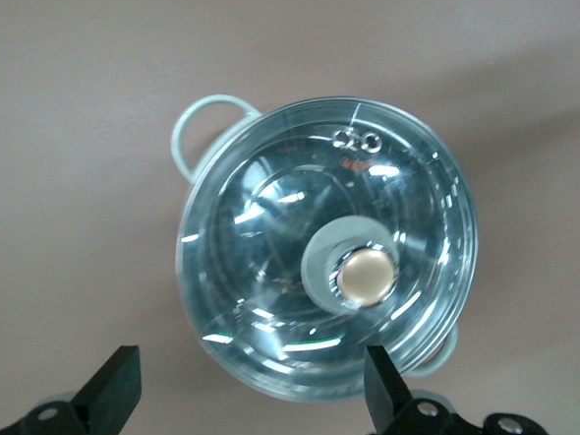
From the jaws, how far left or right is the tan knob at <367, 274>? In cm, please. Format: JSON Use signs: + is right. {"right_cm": 6.7}
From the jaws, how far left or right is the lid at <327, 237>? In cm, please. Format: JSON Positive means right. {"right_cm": 4.4}
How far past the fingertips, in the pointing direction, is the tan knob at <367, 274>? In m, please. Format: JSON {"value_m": 0.077}
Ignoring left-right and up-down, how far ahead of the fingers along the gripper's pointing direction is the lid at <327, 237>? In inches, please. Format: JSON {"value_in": 3.8}
